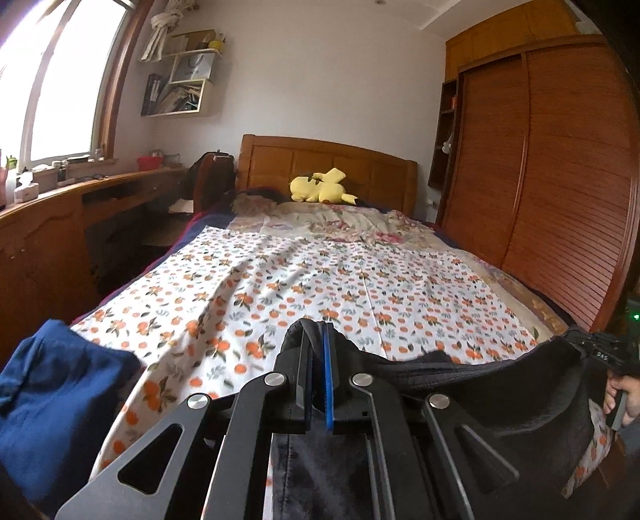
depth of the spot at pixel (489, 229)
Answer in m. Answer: approx. 1.19 meters
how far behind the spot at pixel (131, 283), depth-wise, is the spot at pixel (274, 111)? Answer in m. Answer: approx. 1.15 meters
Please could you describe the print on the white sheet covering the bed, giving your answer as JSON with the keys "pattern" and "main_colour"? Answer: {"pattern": "small fruit-like or floral motifs", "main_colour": "orange"}
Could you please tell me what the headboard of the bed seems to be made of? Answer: Brown wood
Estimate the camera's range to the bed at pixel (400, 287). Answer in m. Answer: approx. 0.77 meters
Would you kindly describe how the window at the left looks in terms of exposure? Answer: The window is overexposed, so it looks almost pure white.
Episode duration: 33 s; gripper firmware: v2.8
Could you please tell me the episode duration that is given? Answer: The episode duration is given as 33 s.
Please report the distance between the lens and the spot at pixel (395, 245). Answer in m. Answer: approx. 1.24 meters
